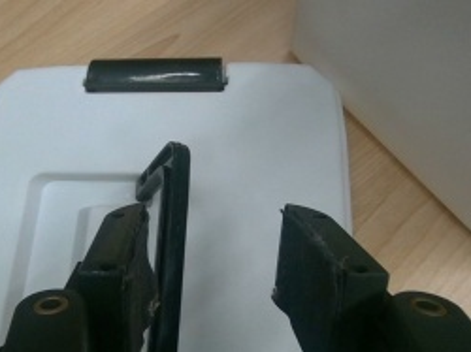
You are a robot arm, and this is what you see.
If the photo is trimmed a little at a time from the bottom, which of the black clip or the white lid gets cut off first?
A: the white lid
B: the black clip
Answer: A
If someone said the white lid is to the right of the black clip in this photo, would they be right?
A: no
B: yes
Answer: A
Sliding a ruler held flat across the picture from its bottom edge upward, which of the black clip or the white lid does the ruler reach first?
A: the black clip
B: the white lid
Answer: B
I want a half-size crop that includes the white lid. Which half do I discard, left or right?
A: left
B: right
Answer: B
